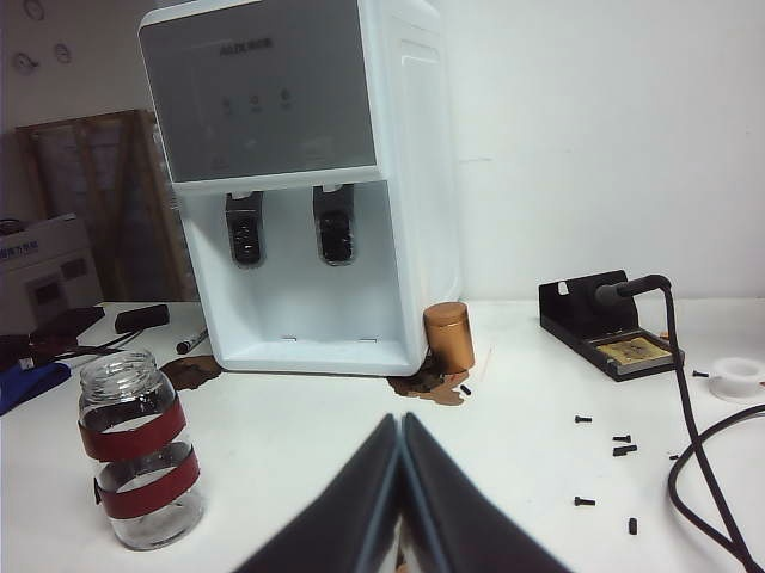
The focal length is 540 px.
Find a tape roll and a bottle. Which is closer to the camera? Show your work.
Tape roll: at (736, 381), depth ≈ 47.2 cm
Bottle: at (136, 442), depth ≈ 35.1 cm
Compare the depths: 35.1 < 47.2
Closer to the camera: bottle
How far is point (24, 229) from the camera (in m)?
1.859
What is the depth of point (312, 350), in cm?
63.0
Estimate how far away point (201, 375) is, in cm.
64.7
